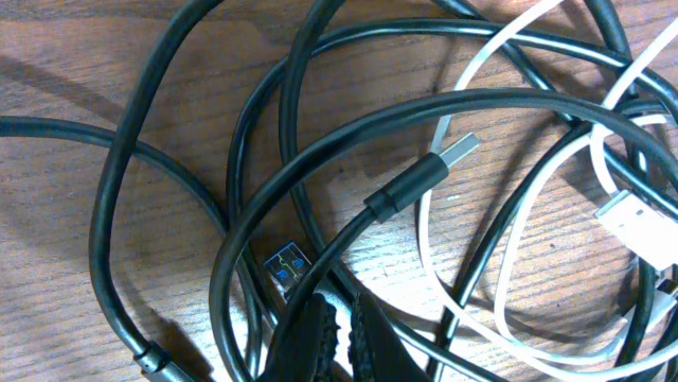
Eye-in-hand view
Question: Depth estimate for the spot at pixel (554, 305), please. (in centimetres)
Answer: 13.1 cm

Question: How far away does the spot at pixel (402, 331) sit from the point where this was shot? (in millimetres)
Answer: 117 mm

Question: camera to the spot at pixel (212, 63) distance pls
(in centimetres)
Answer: 9.4 cm

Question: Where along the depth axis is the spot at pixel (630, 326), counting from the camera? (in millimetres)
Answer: 135 mm

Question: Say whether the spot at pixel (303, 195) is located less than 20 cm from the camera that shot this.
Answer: Yes

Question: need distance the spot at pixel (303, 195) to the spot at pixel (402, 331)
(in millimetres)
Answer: 58 mm

